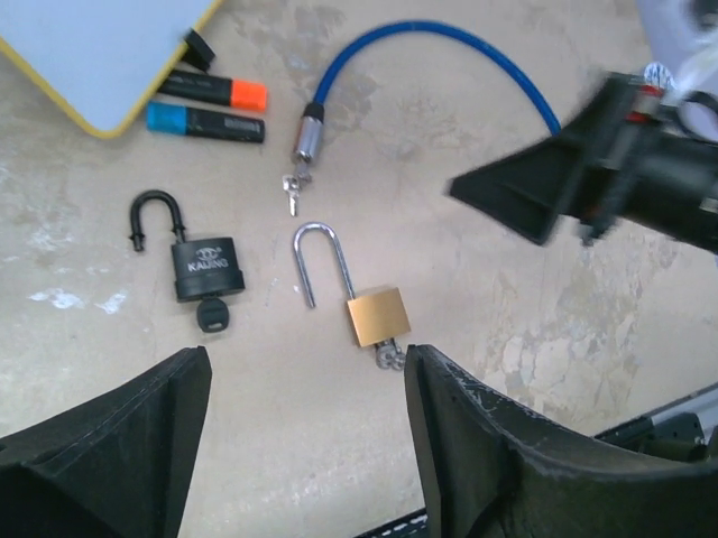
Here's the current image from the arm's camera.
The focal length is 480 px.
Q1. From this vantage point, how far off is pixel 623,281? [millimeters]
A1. Approximately 627 mm.

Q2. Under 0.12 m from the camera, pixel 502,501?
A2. Yes.

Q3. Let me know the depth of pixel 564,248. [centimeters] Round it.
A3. Approximately 60 cm.

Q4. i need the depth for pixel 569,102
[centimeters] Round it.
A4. Approximately 65 cm.

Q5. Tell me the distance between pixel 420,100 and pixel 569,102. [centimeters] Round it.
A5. Approximately 23 cm.

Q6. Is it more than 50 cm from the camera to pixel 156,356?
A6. No.

